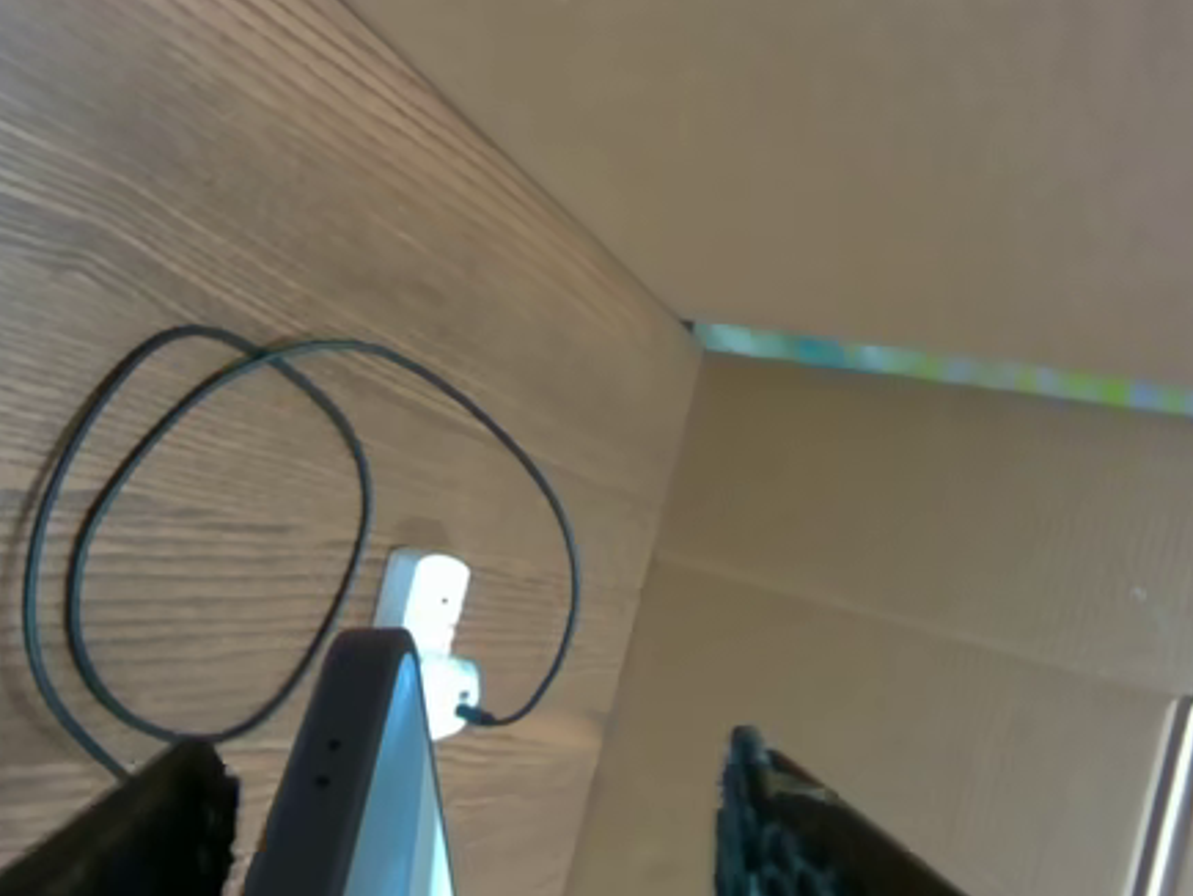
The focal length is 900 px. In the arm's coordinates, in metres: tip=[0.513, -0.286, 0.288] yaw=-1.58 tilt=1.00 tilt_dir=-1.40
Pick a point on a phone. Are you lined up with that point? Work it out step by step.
Phone: at (372, 795)
Going straight down, the gripper lands at: (427, 761)
Gap right in the image ~ -0.014 m
Gap up in the image ~ 0.006 m, after correcting for the viewing angle (in raw pixels, the point is below the landing spot)
Image right, in the arm's axes = (cos(yaw), sin(yaw)) = (cos(-1.58), sin(-1.58)) = (-0.009, -1.000)
Image up, in the arm's axes = (-sin(yaw), cos(yaw)) = (1.000, -0.009)
Move = gap right * image right + gap up * image up = -0.014 * (-0.009, -1.000) + 0.006 * (1.000, -0.009) = (0.006, 0.014) m
Goal = tip + move = (0.513, -0.286) + (0.006, 0.014) = (0.519, -0.272) m
Length of the move = sqrt(0.006**2 + 0.014**2) = 0.015 m
Lined up (within 0.02 m)? 0.015 < 0.02, so yes
